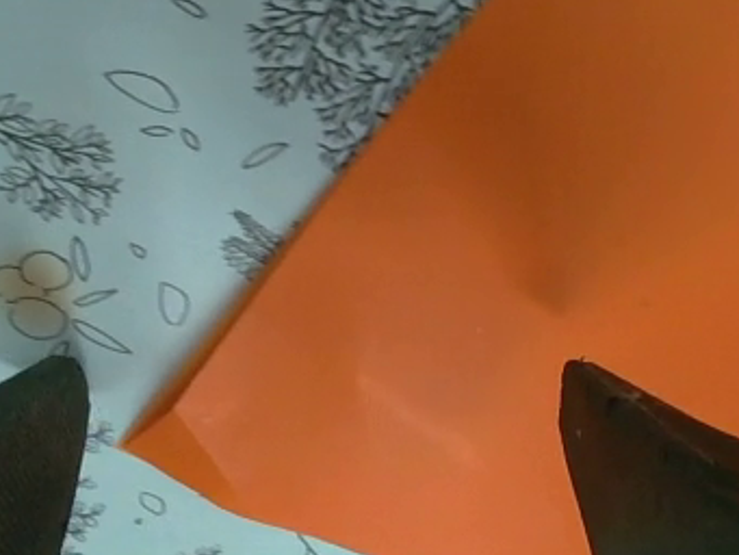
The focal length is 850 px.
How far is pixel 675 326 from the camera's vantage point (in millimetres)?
171

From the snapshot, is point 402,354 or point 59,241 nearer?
point 59,241

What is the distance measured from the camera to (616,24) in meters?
0.133

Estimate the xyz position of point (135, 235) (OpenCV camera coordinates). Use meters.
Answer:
(-0.038, -0.007, 0.136)

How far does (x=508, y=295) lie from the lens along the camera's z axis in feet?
0.520

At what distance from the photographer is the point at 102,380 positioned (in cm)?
15.1

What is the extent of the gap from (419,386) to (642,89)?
0.068m

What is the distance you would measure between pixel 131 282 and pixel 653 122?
0.301 feet

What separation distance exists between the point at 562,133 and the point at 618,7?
0.070ft

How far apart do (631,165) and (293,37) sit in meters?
0.063

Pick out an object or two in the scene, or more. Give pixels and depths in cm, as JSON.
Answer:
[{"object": "paper", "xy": [668, 115], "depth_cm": 14.4}]

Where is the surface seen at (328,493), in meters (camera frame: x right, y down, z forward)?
(-0.009, 0.045, 0.178)

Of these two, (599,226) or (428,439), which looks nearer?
(599,226)

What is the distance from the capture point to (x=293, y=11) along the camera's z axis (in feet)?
0.400

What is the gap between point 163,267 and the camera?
141 mm

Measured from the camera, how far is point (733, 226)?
16.0cm

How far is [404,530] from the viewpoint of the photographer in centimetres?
18.9

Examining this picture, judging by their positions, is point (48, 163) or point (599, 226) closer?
point (48, 163)
